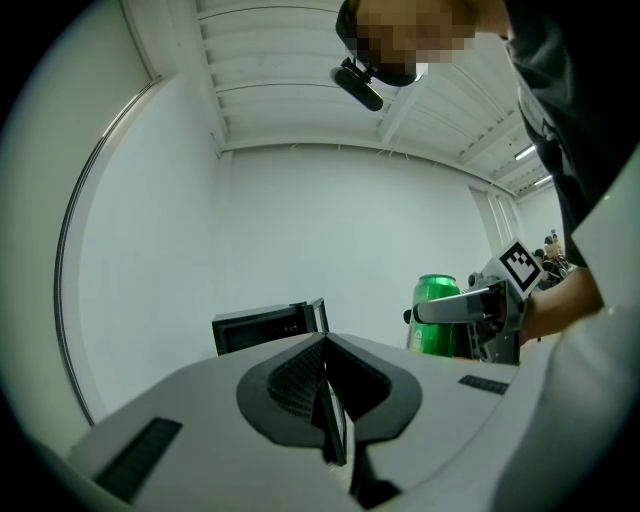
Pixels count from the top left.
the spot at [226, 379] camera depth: 0.2 ft
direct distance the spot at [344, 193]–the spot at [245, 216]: 3.4 ft
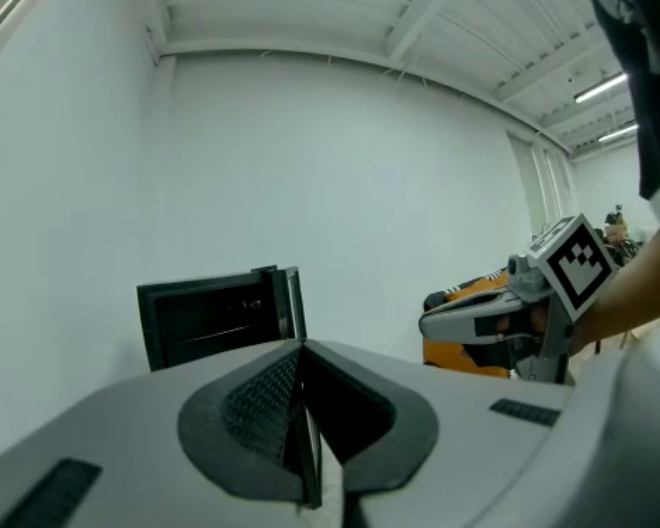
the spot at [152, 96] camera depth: 2.8 ft
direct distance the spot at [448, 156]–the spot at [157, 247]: 8.3 ft
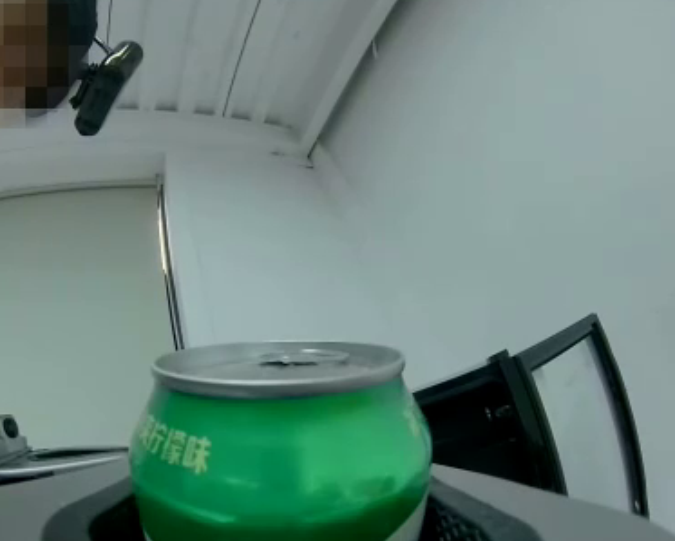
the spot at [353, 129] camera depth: 5.6 ft
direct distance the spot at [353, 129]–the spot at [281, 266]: 3.4 ft
